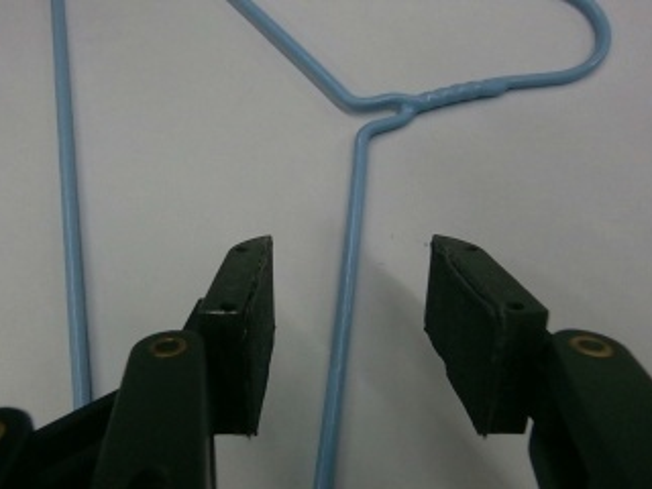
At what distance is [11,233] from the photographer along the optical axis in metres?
0.137

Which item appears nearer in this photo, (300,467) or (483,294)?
(483,294)

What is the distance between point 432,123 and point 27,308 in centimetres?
13.8

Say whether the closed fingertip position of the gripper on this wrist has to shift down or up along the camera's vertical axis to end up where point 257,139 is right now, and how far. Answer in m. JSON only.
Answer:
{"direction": "up", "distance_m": 0.042}

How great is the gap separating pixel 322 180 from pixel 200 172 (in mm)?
40

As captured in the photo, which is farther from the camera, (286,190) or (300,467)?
(286,190)

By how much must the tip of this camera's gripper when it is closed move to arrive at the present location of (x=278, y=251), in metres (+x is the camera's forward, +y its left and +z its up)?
(0.020, 0.020, 0.004)

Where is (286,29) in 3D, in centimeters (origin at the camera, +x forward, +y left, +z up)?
(16.7, 1.5, 8.1)

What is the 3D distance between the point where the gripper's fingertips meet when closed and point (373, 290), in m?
0.017

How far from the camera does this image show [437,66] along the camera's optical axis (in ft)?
0.515

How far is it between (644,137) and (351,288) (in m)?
0.107

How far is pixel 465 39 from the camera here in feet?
0.528

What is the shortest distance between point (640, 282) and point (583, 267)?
15mm

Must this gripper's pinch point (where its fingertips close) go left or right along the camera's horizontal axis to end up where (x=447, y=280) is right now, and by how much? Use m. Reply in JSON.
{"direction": "right", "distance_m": 0.017}

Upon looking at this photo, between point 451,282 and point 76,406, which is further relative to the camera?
point 76,406

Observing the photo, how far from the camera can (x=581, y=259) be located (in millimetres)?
128

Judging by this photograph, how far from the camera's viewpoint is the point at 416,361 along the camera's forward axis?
11.9 cm

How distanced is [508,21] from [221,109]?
4.33 inches

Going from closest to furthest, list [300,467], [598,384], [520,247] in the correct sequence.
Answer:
[598,384] < [300,467] < [520,247]

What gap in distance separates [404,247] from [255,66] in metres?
0.087

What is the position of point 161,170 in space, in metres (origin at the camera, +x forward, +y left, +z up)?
(0.144, 0.054, 0.025)

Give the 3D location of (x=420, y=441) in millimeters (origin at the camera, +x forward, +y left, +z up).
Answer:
(111, -24, -49)

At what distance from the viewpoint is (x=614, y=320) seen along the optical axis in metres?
0.121

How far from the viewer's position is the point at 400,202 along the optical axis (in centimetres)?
13.7

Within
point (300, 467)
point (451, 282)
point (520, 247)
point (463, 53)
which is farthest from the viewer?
point (463, 53)

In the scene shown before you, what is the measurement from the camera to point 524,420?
7.3cm

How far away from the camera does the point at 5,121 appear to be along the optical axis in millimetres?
155
